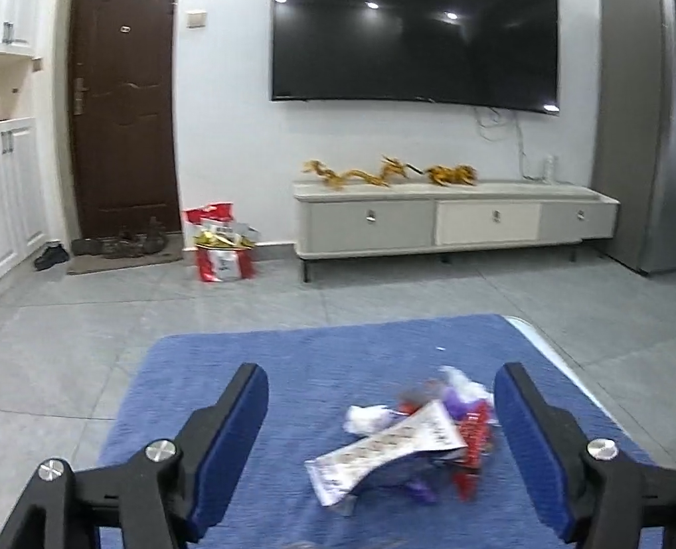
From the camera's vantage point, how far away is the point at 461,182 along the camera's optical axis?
1.934 m

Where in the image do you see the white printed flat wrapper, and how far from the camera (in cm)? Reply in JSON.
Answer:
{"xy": [388, 448], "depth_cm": 32.3}

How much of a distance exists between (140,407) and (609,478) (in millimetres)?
493

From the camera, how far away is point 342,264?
206.5 cm

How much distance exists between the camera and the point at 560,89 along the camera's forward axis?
1919mm

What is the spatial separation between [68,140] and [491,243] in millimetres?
2747

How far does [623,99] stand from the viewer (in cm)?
174.4

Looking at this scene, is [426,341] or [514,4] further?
[514,4]

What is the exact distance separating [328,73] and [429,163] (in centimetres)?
69.4

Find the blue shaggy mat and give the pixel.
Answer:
(268, 365)

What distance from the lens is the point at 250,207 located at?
6.507ft

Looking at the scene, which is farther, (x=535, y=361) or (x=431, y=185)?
(x=431, y=185)

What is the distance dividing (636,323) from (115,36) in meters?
3.328

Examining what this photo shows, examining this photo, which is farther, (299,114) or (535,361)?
(299,114)

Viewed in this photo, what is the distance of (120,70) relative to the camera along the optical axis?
7.036ft

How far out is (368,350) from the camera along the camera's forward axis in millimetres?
547

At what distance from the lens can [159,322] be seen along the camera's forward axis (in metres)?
1.546

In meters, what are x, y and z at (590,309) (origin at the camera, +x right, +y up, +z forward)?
(1.091, -0.163, 1.531)

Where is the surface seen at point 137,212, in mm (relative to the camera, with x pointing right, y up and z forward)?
(-1361, 400, 2490)
